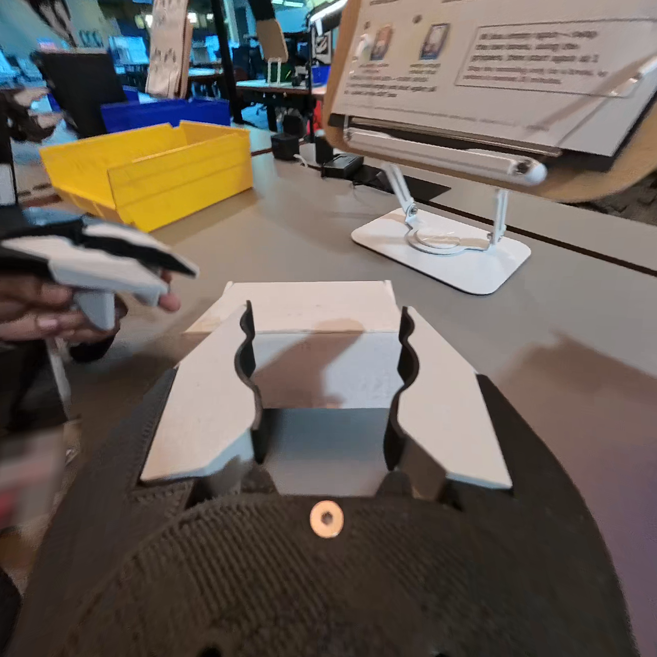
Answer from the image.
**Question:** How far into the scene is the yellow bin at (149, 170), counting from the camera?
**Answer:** 414 mm.

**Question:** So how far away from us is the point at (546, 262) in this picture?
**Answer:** 379 mm.

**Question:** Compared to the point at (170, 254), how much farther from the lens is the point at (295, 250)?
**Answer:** 216 mm.

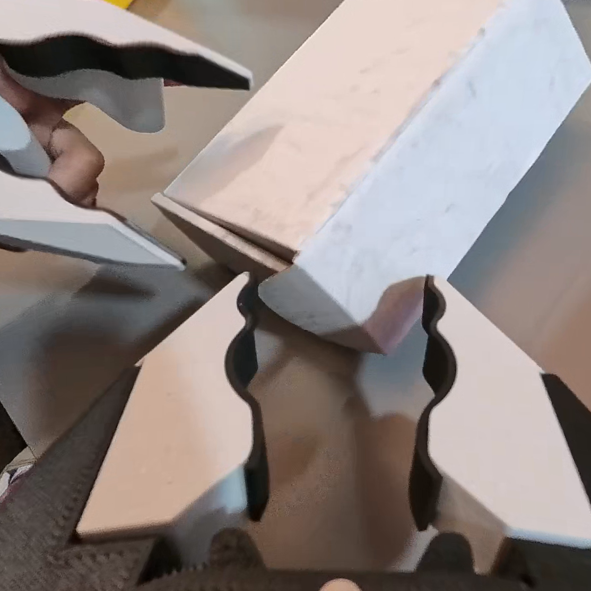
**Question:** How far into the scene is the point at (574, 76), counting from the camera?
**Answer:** 163 mm.

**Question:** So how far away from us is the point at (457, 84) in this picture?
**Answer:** 142 mm.

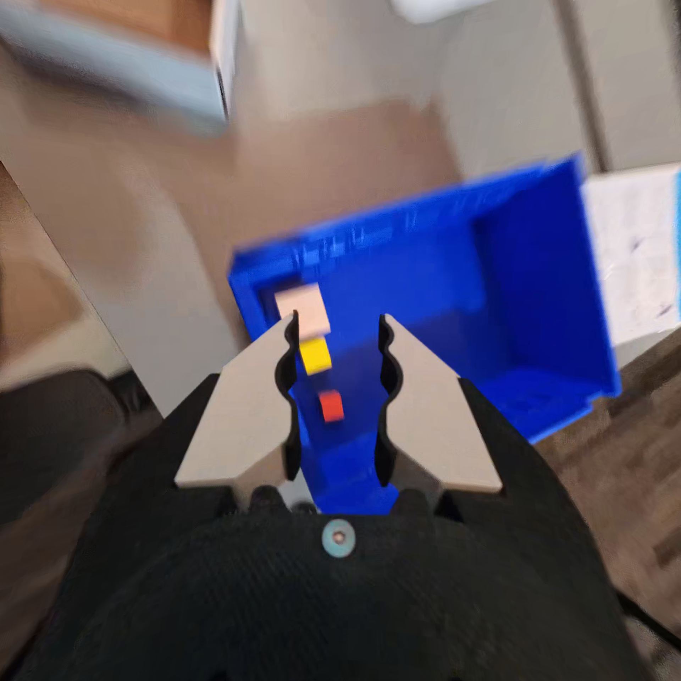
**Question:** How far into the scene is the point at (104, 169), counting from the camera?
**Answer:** 238 mm.

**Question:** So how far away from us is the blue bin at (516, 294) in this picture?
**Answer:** 321 mm.

